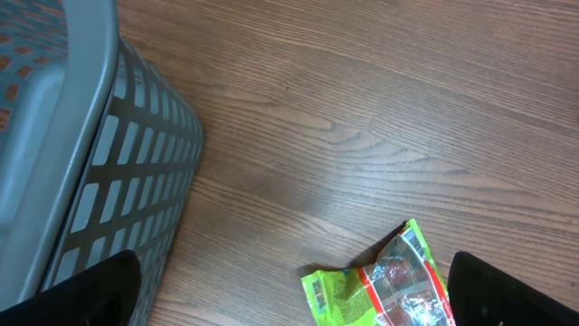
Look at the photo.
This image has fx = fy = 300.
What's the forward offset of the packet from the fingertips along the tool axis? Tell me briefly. The packet: 16.7 cm.
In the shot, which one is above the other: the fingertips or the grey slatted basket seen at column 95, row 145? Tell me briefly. In the shot, the grey slatted basket seen at column 95, row 145 is above the fingertips.
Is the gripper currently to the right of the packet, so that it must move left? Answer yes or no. No
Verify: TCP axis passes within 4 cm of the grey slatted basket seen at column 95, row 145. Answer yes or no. No
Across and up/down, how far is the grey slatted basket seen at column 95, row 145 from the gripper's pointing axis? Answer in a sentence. You'd move 7.5 cm to the left and 2.9 cm up.
